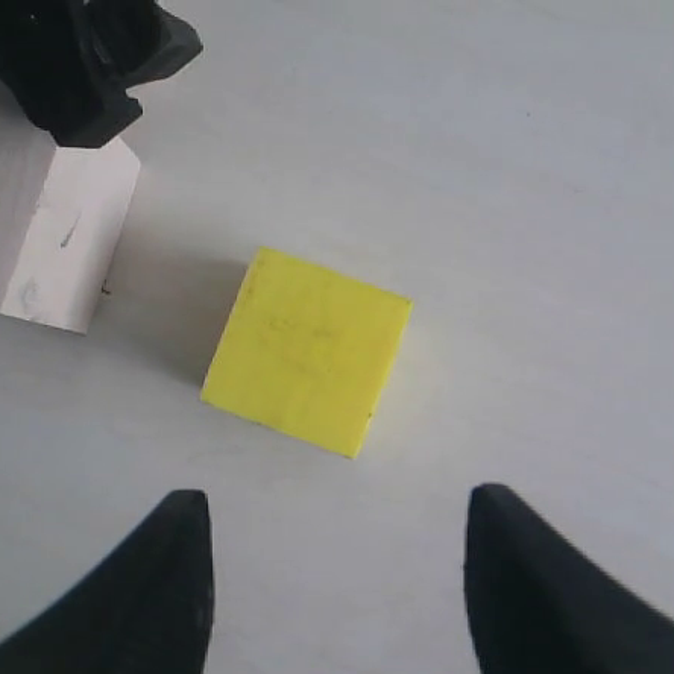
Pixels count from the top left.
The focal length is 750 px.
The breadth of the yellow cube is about 5.9 cm.
